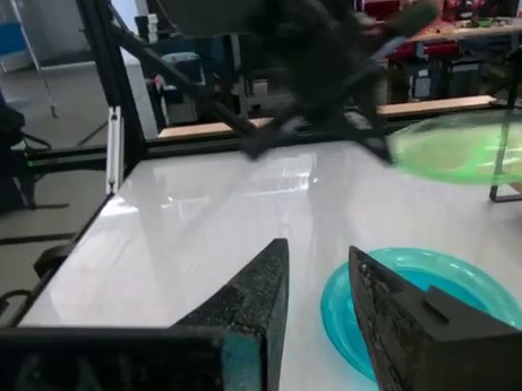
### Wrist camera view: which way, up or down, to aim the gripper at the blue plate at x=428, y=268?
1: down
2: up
1: down

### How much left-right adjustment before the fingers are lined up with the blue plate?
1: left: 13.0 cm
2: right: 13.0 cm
2: right: 13.0 cm

